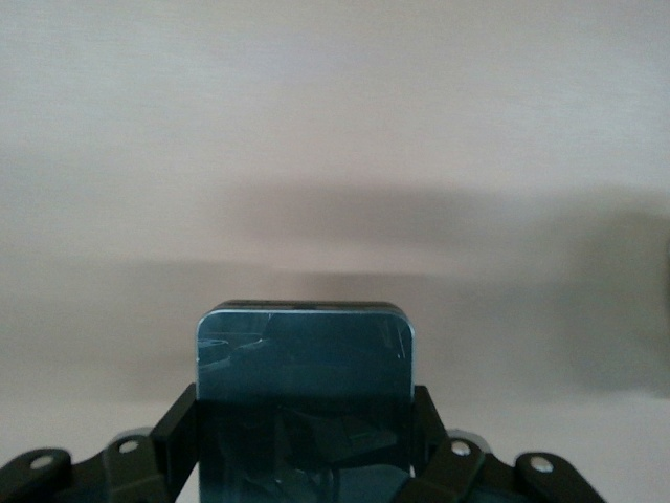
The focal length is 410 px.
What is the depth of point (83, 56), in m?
0.19
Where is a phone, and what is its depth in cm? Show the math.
Pixel: (306, 383)
Endpoints: (198, 401), (411, 401)
Apparent size = 411 - 198 = 213 px
Real size ≈ 6.9 cm
Distance from the camera = focal length · real size / apparent size = 410 · 6.9 / 213 = 13.3 cm
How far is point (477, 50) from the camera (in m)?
0.21
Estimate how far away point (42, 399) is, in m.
0.23
